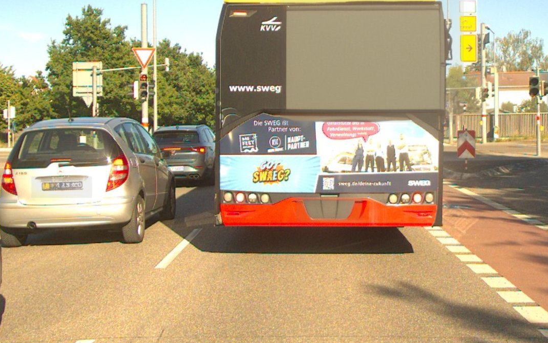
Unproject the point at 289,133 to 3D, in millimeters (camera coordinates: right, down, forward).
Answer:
(172, -389, 9034)

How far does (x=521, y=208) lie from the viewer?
1490 centimetres

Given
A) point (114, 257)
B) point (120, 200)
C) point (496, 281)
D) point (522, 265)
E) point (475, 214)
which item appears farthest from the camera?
point (475, 214)

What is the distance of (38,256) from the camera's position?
1019 centimetres

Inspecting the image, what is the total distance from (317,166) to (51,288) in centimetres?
295

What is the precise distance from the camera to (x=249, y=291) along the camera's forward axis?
7.68 metres

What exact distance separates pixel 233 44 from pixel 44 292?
10.2ft

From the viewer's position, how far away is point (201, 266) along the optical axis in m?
8.99

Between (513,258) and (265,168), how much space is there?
9.71 ft

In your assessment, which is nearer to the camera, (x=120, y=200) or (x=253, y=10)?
(x=253, y=10)

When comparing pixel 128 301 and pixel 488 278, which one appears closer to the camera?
pixel 128 301

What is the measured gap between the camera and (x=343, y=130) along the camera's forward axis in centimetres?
933

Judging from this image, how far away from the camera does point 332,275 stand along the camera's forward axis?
8.39 metres

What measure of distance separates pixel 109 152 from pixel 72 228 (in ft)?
3.51

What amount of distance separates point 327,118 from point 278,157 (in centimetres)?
68

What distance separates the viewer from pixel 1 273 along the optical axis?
6378 mm

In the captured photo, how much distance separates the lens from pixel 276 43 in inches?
356

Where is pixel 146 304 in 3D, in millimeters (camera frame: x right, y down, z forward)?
(-1078, 1069, 7223)

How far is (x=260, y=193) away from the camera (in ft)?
29.8

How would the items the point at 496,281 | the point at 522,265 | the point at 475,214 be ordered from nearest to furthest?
the point at 496,281 < the point at 522,265 < the point at 475,214

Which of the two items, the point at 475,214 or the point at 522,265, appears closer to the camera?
the point at 522,265

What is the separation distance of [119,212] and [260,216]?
7.27ft

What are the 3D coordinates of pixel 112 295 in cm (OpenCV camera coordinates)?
(-143, 105, 758)
